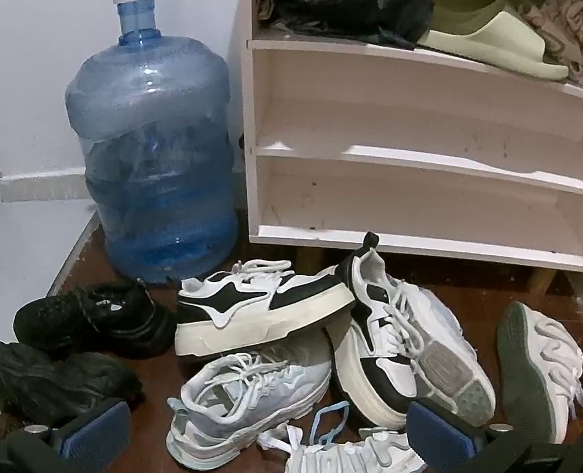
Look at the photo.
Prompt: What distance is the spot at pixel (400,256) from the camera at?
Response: In camera coordinates, the spot at pixel (400,256) has a depth of 0.801 m.

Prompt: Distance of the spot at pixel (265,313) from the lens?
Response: The distance from the camera to the spot at pixel (265,313) comes out to 0.512 m.

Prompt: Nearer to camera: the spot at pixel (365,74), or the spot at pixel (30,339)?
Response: Between the spot at pixel (365,74) and the spot at pixel (30,339), the one more in the foreground is the spot at pixel (30,339).

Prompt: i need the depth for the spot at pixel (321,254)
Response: Looking through the camera, the spot at pixel (321,254) is about 0.735 m away.

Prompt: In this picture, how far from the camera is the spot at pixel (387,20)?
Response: In this image, the depth of the spot at pixel (387,20) is roughly 0.485 m.

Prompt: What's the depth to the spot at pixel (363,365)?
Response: The spot at pixel (363,365) sits 0.517 m from the camera.

